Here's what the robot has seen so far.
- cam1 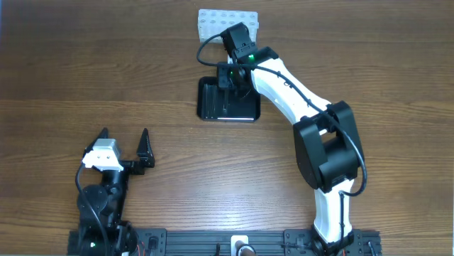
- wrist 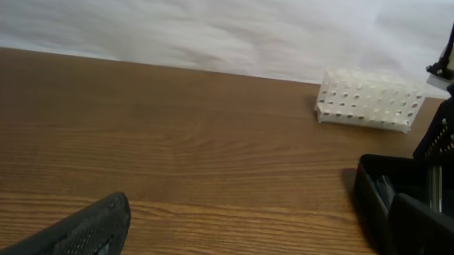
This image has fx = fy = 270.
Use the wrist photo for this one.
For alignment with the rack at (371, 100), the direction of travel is right.
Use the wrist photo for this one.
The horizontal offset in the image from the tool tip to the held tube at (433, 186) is 199 mm right.
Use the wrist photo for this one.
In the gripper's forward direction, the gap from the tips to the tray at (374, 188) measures 172 mm.
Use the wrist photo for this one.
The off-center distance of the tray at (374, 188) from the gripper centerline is 124 mm right.
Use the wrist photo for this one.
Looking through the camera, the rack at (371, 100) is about 476 mm away.
